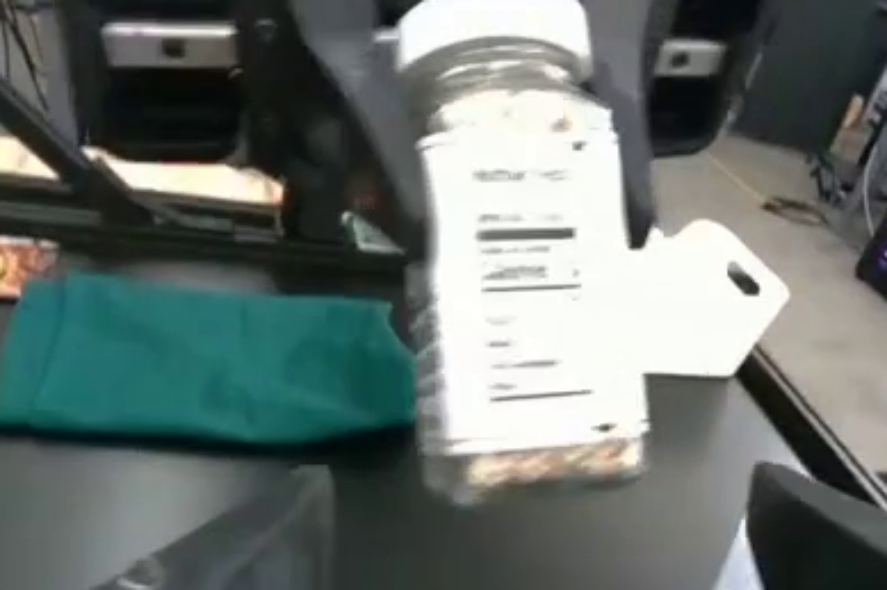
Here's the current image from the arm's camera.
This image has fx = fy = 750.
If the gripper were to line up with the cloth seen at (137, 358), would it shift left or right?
Left

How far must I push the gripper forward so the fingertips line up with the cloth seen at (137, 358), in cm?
33.1cm

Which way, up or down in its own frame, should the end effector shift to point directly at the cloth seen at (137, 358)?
Down

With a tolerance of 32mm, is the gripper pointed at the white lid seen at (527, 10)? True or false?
False

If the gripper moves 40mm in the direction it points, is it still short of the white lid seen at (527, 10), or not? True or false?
True

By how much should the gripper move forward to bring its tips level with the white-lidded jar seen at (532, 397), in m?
0.038m

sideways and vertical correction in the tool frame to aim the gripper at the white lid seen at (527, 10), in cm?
0.2cm to the left, then 7.4cm up

